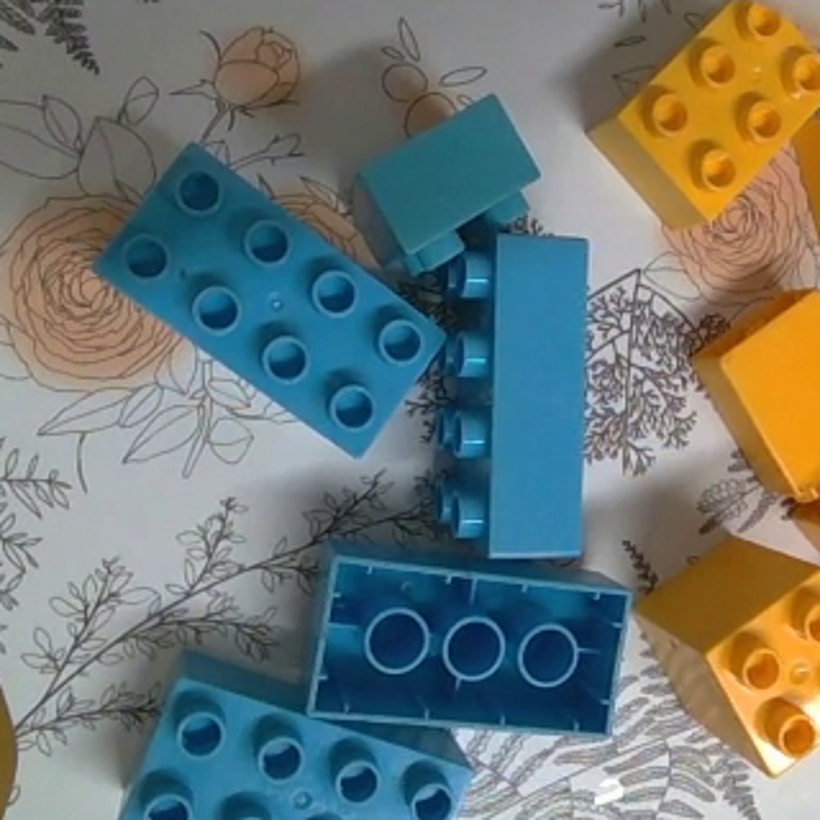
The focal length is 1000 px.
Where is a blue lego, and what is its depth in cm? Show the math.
Position in the image: (462, 170)
Edge pixels: (414, 139), (465, 225)
Apparent size = sqrt((465 - 414)^2 + (225 - 139)^2) = 100 px
Actual size: about 1.9 cm
Distance = focal length * actual size / apparent size = 1000 * 1.9 / 100 = 19.0 cm
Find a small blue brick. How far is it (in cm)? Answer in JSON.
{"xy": [257, 785], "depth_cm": 19.4}
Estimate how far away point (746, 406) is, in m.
0.23
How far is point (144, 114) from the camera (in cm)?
20.8
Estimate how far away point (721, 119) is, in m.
0.22
